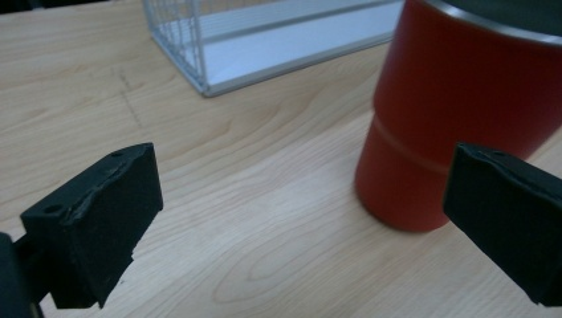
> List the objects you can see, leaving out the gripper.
a red cup-like container and a wire basket
> Please give distance of the cup at (451, 119) from the spot at (324, 35). Roughly is fine. Tell me briefly.
approx 272 mm
> farther from camera: the spot at (363, 60) or the cup at (451, 119)? Tell me briefly.
Farther: the spot at (363, 60)
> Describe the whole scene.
Two black gripper fingers reach in from the left and right edges over a light wooden surface. A red, cup-like container with a dark top stands on the right, partly behind the right finger. A pale wire basket or tray sits at the back, cut off by the top of the photo.
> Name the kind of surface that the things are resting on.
a light wood-grain tabletop
> From where this photo was taken, how far away is the spot at (403, 66)? Roughly is fine. Tell me briefly.
That's 138 mm.
